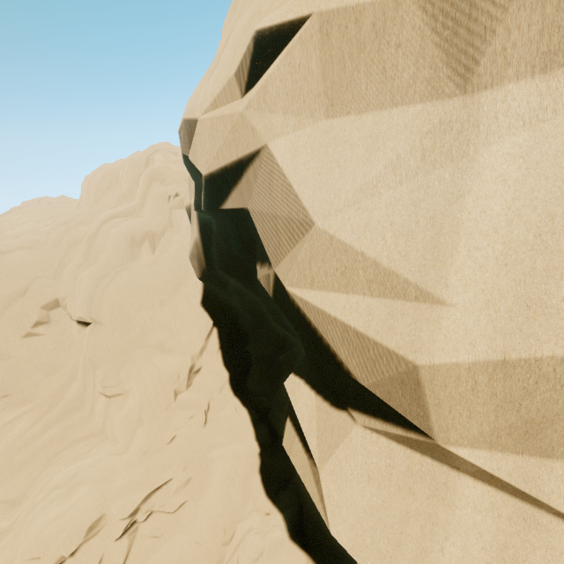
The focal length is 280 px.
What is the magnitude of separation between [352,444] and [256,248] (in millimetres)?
2245

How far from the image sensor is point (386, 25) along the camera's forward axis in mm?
1652

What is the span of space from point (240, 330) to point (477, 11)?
39.9 ft

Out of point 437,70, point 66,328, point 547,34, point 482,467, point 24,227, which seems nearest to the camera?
point 547,34

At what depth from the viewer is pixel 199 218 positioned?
6.91 meters

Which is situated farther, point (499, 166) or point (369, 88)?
point (369, 88)

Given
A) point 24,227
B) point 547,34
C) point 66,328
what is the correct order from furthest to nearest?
point 24,227
point 66,328
point 547,34

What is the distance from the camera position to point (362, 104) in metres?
1.84

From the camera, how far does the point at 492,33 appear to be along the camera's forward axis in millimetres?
1272

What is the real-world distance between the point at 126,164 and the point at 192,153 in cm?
1324

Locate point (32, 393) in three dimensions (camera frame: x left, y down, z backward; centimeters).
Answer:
(988, 441, -1116)

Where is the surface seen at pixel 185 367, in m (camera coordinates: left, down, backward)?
(3.58, 3.19, -10.46)

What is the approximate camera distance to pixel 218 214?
3.93m

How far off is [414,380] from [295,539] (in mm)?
10551

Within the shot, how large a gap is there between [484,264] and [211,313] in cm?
1073

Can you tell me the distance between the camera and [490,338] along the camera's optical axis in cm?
129

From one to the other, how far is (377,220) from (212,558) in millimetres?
12968

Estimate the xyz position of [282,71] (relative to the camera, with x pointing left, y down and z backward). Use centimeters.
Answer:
(0, -168, -226)

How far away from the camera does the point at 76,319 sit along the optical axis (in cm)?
1141

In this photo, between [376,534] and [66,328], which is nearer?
[376,534]

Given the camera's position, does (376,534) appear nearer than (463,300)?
No

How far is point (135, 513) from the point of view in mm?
9258

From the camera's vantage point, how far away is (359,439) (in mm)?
2225
